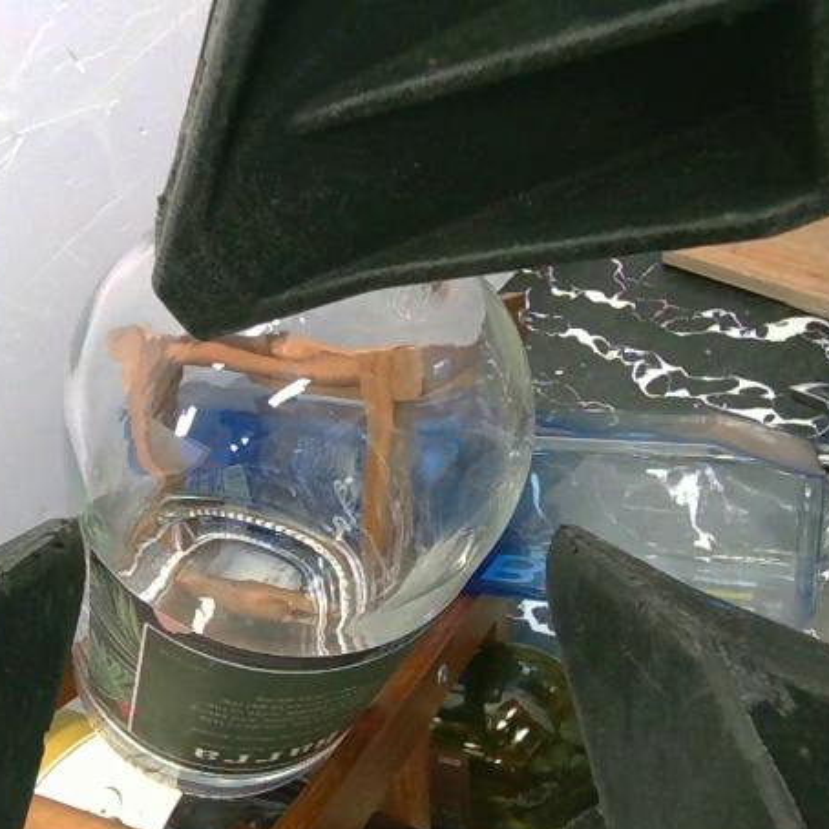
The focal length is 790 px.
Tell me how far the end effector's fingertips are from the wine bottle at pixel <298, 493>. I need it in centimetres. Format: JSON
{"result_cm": 2.8}

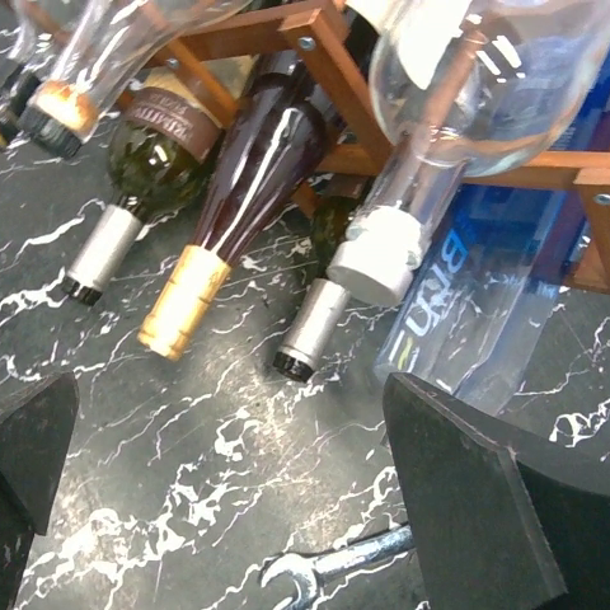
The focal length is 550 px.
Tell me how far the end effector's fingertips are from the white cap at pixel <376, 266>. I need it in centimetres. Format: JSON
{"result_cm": 9.8}

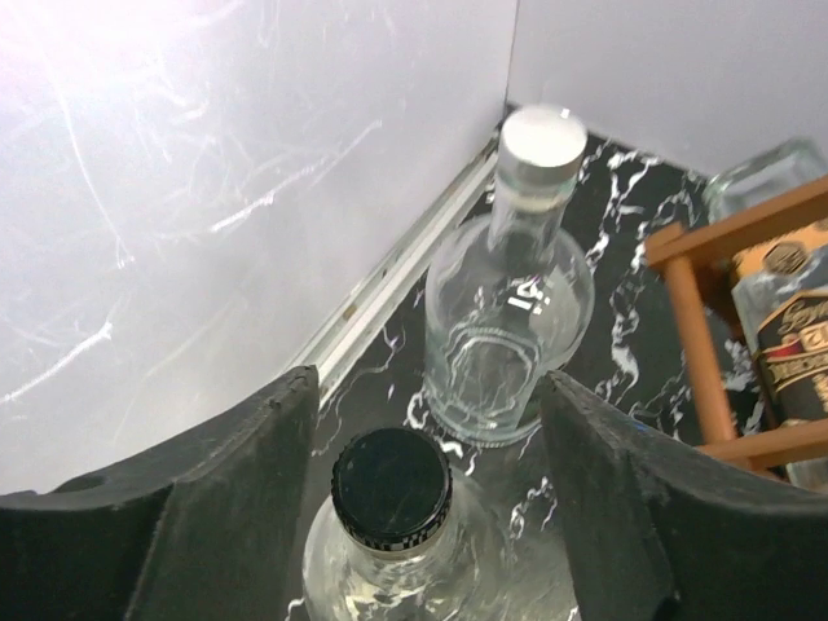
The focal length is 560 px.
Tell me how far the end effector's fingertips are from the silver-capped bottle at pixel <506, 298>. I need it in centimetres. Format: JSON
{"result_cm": 14.4}

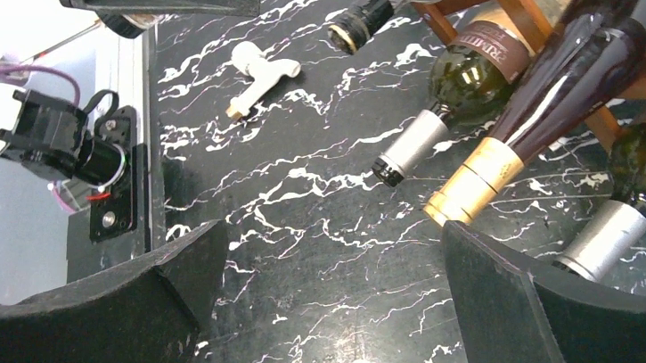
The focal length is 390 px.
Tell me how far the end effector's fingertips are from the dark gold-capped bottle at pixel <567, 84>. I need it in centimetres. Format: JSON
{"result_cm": 17.6}

